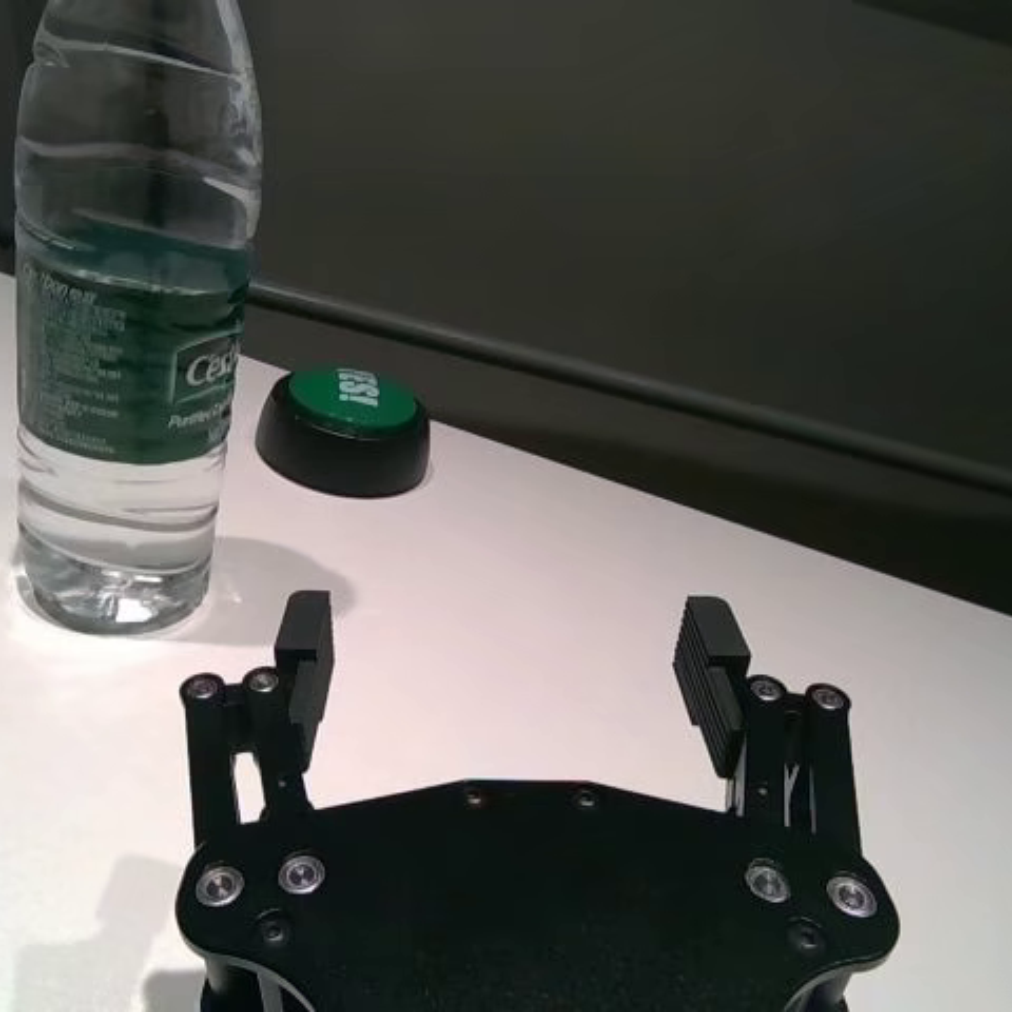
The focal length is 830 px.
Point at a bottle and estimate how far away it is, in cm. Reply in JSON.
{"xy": [140, 106], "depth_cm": 19.6}
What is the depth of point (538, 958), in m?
0.094
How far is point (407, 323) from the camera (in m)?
0.749
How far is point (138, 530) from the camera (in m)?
0.256
